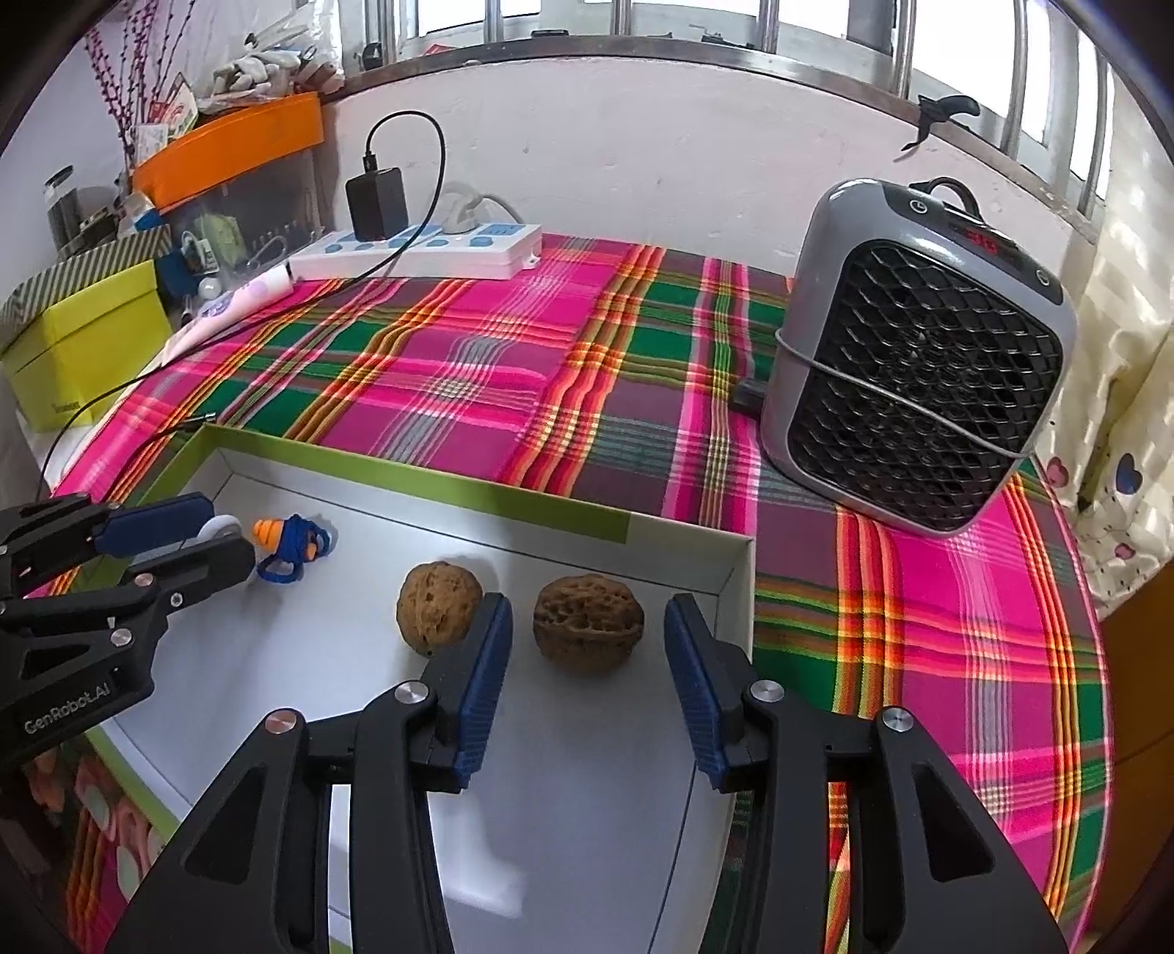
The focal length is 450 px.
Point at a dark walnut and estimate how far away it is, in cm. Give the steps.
Location: (588, 624)
Opposite edges: (534, 608), (640, 640)
Span in the image = sqrt((640 - 534)^2 + (640 - 608)^2) = 111 px
Physical span: about 3.1 cm
Distance = focal length * physical span / span in the image = 450 * 3.1 / 111 = 12.6 cm
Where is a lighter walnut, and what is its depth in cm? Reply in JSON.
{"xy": [439, 606], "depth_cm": 12.5}
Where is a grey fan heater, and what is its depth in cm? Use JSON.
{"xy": [918, 368], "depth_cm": 11.8}
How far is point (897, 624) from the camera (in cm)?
13.9
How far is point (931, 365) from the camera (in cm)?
11.4
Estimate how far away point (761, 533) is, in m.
0.17
